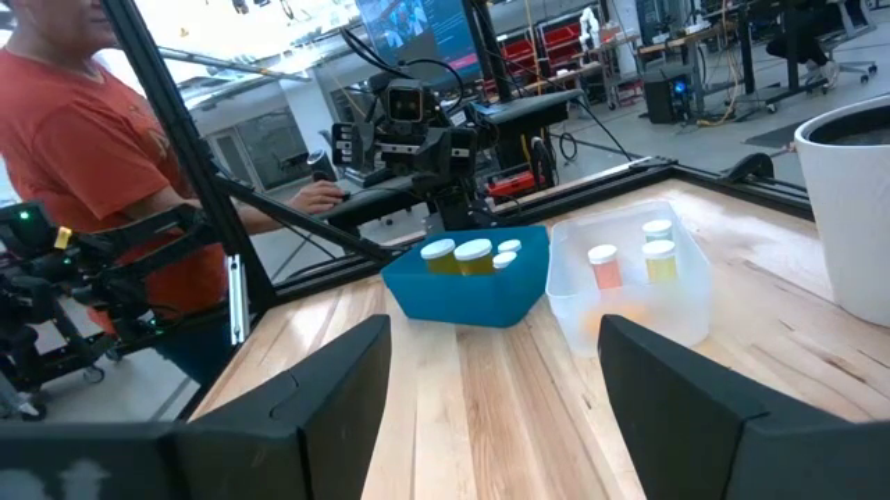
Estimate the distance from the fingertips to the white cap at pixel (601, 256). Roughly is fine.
35 centimeters
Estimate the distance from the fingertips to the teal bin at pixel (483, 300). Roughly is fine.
38 centimeters
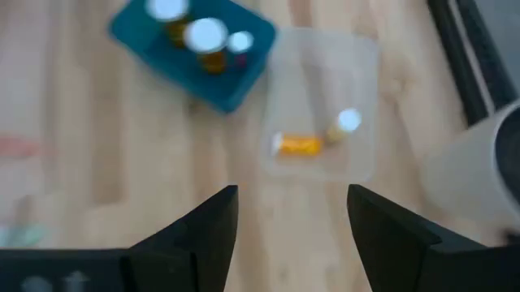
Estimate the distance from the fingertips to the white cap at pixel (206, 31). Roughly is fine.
27 centimeters
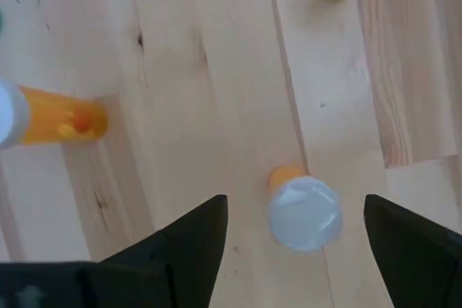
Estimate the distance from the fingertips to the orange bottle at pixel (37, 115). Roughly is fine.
10 centimeters
